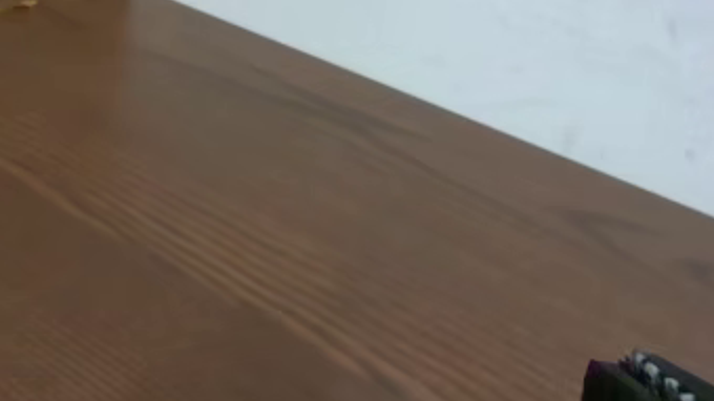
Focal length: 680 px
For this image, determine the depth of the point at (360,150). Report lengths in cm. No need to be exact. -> About 54 centimeters from the camera.
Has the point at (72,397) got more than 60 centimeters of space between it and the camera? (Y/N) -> N
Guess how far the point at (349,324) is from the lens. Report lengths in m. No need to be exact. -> Approximately 0.38 meters.
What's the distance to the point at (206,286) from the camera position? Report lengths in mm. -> Roughly 370 millimeters.
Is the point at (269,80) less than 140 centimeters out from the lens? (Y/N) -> Y
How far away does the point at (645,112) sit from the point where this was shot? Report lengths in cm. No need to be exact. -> Approximately 59 centimeters.
